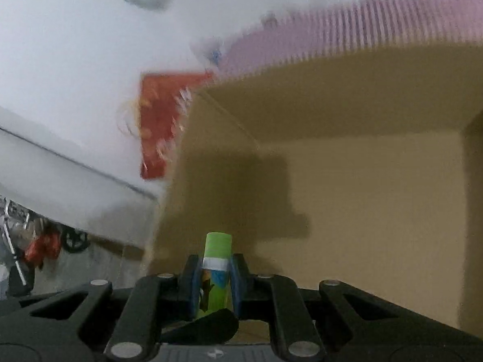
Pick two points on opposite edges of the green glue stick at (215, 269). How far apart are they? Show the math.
True span ≈ 3.4 cm
Edges: (211, 312), (220, 232)
Apparent span = √((220 − 211)² + (312 − 232)²) = 81 px
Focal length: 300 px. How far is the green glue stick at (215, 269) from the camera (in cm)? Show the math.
Distance from the camera = focal length × true span / apparent span = 300 × 3.4 / 81 = 12.6 cm
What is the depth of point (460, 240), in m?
0.19
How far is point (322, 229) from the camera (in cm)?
27.5
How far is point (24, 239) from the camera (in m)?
1.57
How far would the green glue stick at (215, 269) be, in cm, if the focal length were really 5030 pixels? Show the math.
Distance from the camera = focal length × true span / apparent span = 5030 × 3.4 / 81 = 211.1 cm
